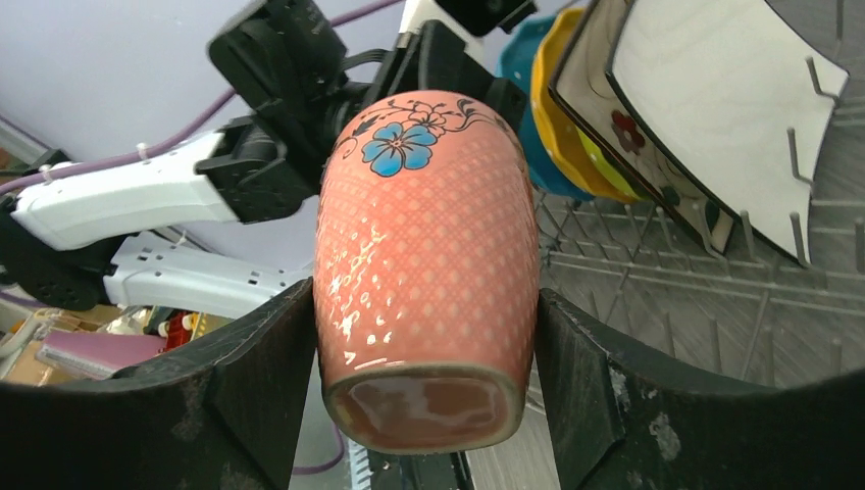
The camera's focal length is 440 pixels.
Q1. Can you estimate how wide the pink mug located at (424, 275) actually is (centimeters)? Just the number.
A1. 7.0

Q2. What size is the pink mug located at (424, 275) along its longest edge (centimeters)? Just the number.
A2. 12.3

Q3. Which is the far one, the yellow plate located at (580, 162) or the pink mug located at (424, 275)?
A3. yellow plate

